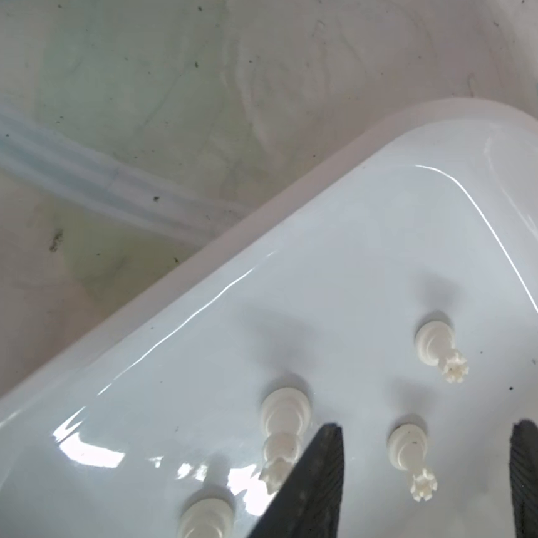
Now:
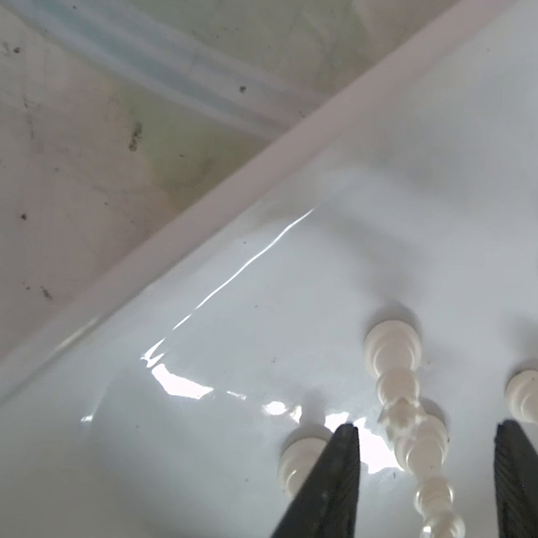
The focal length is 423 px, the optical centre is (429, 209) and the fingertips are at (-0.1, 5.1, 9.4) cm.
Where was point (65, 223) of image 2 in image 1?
out of view
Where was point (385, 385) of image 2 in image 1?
[269, 447]
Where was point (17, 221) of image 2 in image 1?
out of view
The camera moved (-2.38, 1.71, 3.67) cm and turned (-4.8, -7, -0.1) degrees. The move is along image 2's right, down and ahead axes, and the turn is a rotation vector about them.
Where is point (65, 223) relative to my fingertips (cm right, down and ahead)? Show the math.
Same point in image 1: out of view, so can't triangulate
Depth by eye ≈ 12.6 cm
Right of the camera = (x - centre x) · depth / focal length = (65 - 429) · 12.6 / 423 = -10.8 cm
Down from the camera = (y - centre y) · depth / focal length = (223 - 209) · 12.6 / 423 = 0.4 cm
Offset = (right, down, depth) - fingertips = (-10.8, 0.4, 12.6) - (-0.1, 5.1, 9.4) = (-10.7, -4.7, 3.2) cm
If I closed now, would that point be between the fingertips? no
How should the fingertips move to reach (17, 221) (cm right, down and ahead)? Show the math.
Same point in image 1: out of view, so can't triangulate
Depth by eye ≈ 12.4 cm
Right of the camera = (x - centre x) · depth / focal length = (17 - 429) · 12.4 / 423 = -12.1 cm
Down from the camera = (y - centre y) · depth / focal length = (221 - 209) · 12.4 / 423 = 0.4 cm
Offset = (right, down, depth) - fingertips = (-12.1, 0.4, 12.4) - (-0.1, 5.1, 9.4) = (-12.0, -4.7, 3.0) cm
If I closed now, would that point be between the fingertips? no
